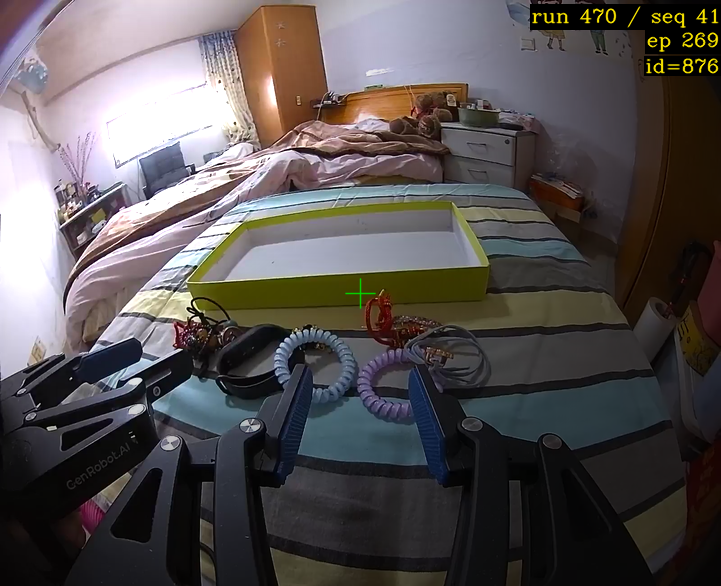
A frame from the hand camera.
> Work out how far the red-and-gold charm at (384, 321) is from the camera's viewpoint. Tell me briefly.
The depth of the red-and-gold charm at (384, 321) is 18.8 centimeters.
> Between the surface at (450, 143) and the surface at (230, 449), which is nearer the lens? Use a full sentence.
In this photo, of the surface at (230, 449) and the surface at (450, 143), the one closer to the camera is the surface at (230, 449).
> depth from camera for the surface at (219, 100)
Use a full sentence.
From where the picture was taken, the surface at (219, 100) is about 206.1 centimeters away.
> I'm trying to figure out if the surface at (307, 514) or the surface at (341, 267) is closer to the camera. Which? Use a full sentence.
Between the surface at (307, 514) and the surface at (341, 267), the one that comes first in depth is the surface at (307, 514).
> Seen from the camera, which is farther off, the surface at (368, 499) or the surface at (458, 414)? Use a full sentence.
Of the pair the surface at (368, 499) and the surface at (458, 414), the one farther out is the surface at (368, 499).
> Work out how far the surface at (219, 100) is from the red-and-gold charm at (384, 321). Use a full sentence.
The estimated distance from the red-and-gold charm at (384, 321) to the surface at (219, 100) is 320.4 centimeters.
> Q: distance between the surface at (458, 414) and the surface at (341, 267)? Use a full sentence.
The direct distance between the surface at (458, 414) and the surface at (341, 267) works out to 21.5 centimeters.
